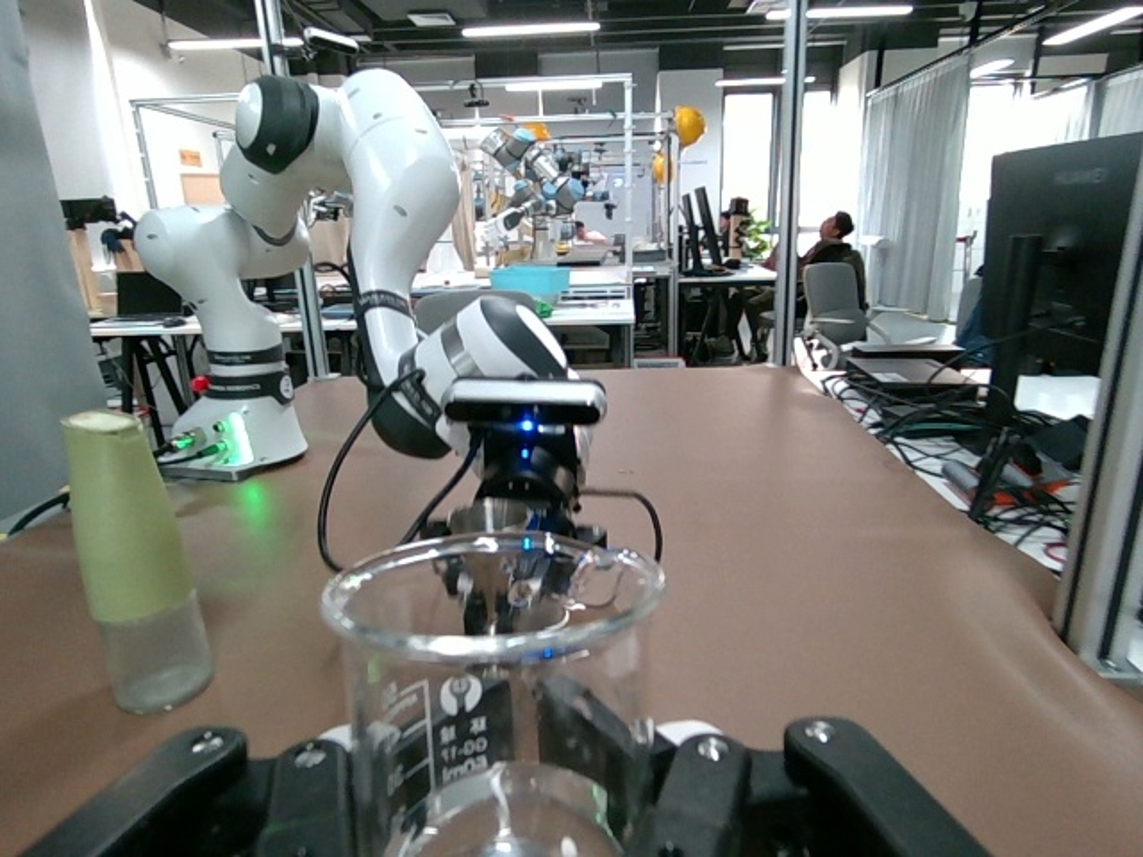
the bottle @ (129, 554) end-to-end length - 24.0 centimeters
depth to the cup @ (492, 688) - 10.5 centimeters
point-to-point distance the cup @ (492, 688)–the bottle @ (129, 554) - 51.2 centimeters
